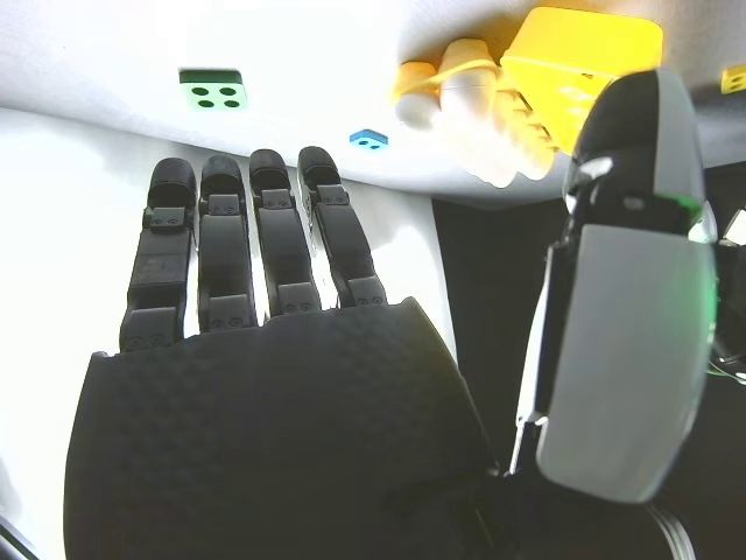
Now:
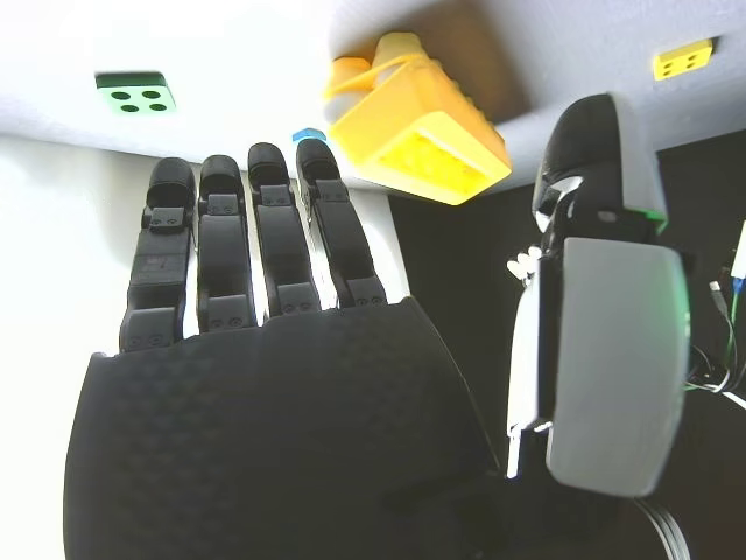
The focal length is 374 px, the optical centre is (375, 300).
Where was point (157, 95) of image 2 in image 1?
[233, 92]
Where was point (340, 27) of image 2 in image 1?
[412, 33]
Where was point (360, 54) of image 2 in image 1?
[428, 59]
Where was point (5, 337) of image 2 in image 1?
[75, 310]
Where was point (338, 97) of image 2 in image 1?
[405, 99]
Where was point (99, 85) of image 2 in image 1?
[182, 81]
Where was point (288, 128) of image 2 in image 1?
[348, 129]
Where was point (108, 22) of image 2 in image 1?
[200, 22]
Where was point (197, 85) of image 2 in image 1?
[270, 84]
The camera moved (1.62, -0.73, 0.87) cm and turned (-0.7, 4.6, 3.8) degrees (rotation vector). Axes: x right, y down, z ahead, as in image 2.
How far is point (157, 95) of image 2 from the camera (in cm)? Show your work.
Same point in image 1: (233, 92)
Lens distortion: too large to triangulate
Depth ≈ 26.8 cm
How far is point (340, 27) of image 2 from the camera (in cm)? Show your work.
Same point in image 1: (412, 33)
Lens distortion: too large to triangulate
Depth ≈ 23.9 cm
